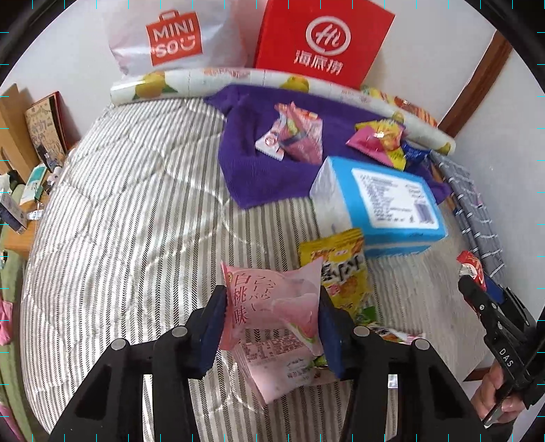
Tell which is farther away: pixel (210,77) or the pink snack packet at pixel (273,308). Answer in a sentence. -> Between pixel (210,77) and the pink snack packet at pixel (273,308), the greater distance from the camera belongs to pixel (210,77).
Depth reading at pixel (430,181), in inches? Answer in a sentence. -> Relative to the camera, pixel (430,181) sits at a depth of 11.4 in.
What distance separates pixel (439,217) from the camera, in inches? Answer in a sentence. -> From where the picture was taken, pixel (439,217) is about 7.9 in away.
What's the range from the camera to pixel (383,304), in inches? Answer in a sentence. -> The camera's distance to pixel (383,304) comes out to 7.5 in.
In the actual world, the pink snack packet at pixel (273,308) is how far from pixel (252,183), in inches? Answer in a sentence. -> The direct distance between the pink snack packet at pixel (273,308) and pixel (252,183) works out to 5.2 in.
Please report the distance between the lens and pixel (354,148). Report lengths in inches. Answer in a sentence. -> From the viewpoint of this photo, pixel (354,148) is 12.3 in away.
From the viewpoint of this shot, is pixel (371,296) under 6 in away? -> No
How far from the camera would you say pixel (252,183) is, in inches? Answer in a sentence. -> The distance between the lens and pixel (252,183) is 8.0 in.
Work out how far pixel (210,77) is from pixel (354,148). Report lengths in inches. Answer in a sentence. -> Measured point to point, pixel (210,77) and pixel (354,148) are 10.3 in apart.
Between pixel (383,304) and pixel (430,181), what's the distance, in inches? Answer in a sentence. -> Pixel (383,304) and pixel (430,181) sit about 9.7 in from each other.
